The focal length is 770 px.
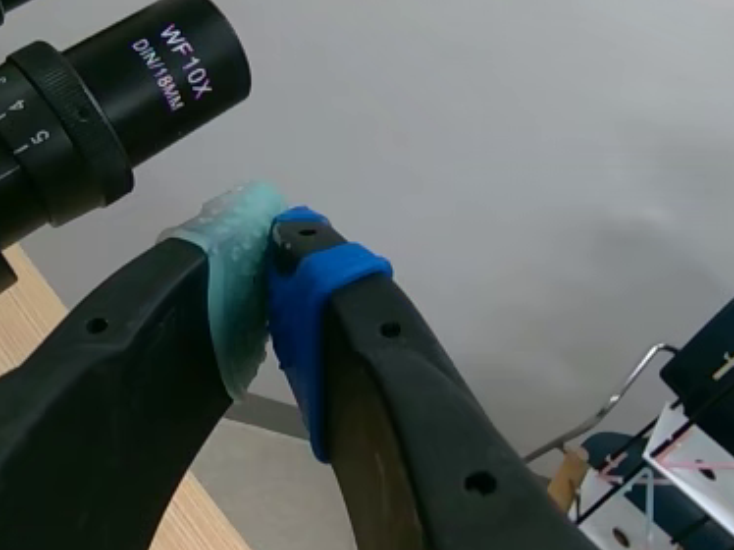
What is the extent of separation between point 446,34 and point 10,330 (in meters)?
0.714

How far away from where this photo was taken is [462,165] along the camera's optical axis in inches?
45.64

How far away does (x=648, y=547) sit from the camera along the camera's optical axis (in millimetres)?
1082

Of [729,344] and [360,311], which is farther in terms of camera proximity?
[729,344]

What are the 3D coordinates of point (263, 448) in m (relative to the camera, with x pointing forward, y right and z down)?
(1.534, -0.204, 0.340)

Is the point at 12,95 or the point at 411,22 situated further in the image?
the point at 411,22

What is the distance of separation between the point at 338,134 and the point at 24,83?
3.309 ft

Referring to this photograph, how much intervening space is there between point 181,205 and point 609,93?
2.190 ft

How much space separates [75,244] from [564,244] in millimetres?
793

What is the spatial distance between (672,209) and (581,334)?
0.280 meters

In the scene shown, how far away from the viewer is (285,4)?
989mm

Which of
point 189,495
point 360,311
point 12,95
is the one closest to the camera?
point 360,311

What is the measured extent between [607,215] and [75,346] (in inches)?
46.60

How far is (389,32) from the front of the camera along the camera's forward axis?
1017mm

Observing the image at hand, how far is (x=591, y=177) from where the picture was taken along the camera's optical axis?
3.782 ft

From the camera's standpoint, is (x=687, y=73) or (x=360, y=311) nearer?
(x=360, y=311)

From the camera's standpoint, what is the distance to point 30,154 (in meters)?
0.137

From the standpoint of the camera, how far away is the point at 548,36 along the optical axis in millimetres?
1014

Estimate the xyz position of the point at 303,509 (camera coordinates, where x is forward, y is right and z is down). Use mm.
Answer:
(1488, -122, 444)

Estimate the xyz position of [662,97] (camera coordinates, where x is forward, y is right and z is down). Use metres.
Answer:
(1.062, 0.410, -0.247)

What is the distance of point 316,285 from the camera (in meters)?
0.100

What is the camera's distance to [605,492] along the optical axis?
1.120m

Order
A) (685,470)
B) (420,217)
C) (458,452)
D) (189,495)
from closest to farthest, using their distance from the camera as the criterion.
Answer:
(458,452) < (189,495) < (685,470) < (420,217)
